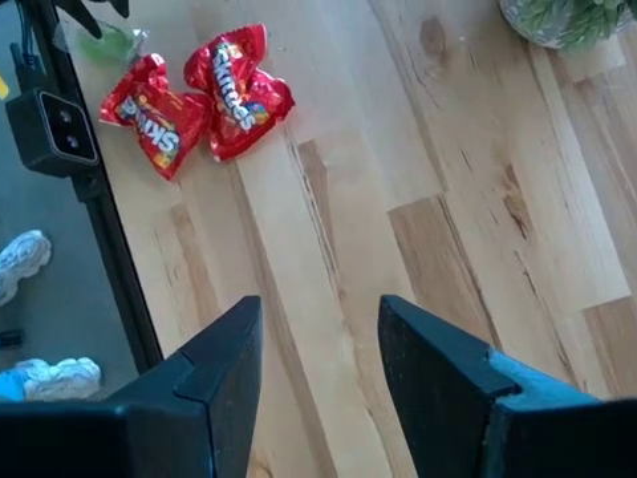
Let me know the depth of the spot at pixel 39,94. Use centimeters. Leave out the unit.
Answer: 25.3
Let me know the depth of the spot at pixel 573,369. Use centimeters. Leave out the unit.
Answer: 29.5
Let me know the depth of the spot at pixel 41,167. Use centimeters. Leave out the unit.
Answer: 26.1
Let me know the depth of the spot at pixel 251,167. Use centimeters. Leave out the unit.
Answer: 30.2
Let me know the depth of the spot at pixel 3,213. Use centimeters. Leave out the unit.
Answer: 115.0
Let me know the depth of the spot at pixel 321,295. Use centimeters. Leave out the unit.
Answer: 30.0
